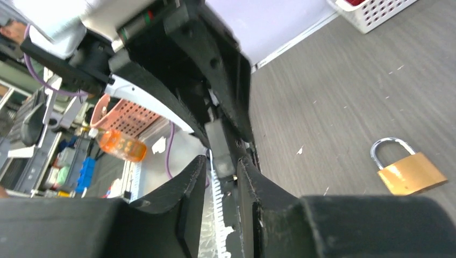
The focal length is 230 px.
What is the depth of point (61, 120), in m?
0.684
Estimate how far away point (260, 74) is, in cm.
69.3
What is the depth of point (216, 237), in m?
0.522
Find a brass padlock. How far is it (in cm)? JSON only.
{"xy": [411, 174], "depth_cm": 34.0}
